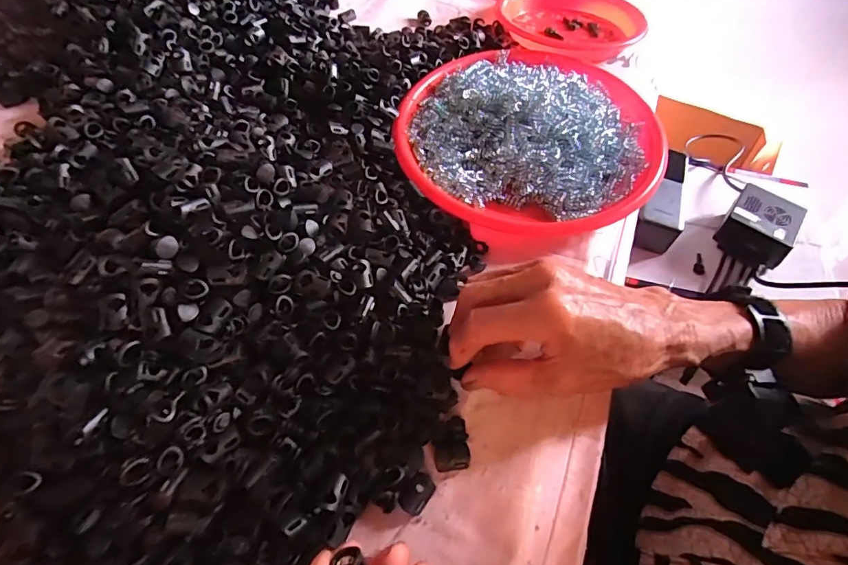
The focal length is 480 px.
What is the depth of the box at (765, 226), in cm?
56.4
